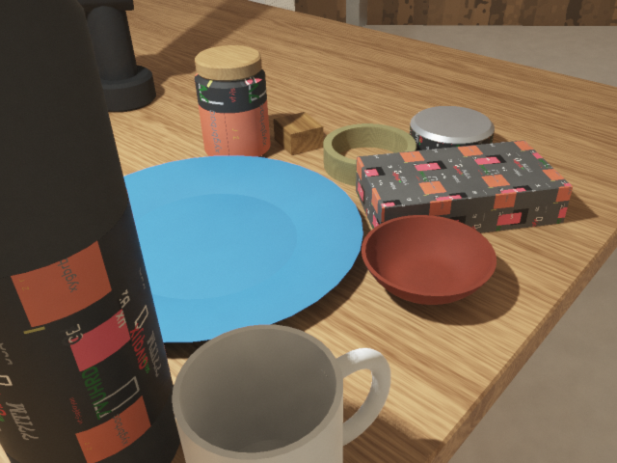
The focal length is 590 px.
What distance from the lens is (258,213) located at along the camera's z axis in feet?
1.710

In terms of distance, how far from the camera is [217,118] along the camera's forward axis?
1.878 ft

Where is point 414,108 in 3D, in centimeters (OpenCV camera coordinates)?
(12.8, -14.9, 71.0)

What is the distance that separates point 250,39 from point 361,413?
30.10 inches

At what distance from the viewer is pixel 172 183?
1.822 ft

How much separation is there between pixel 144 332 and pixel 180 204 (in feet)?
0.893

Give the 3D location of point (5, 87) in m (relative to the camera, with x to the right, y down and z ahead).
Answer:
(-0.093, -0.044, 0.185)

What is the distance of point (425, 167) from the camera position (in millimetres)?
513

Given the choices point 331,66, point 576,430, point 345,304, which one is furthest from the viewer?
point 576,430

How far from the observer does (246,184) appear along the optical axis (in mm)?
555

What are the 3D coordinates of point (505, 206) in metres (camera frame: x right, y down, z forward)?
(0.163, -0.020, 0.482)

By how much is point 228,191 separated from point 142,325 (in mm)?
290

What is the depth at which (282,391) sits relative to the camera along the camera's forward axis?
0.307m

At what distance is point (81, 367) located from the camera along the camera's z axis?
0.251m

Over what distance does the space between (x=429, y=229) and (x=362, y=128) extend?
7.38 inches

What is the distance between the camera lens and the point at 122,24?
68.4 cm

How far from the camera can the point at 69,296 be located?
0.232 meters

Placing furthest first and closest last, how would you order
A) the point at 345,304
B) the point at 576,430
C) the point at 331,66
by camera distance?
the point at 576,430 → the point at 331,66 → the point at 345,304

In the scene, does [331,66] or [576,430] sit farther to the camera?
[576,430]

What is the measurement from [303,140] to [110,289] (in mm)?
393

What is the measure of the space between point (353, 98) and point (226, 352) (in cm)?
51.7

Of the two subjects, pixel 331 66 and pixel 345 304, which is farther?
pixel 331 66
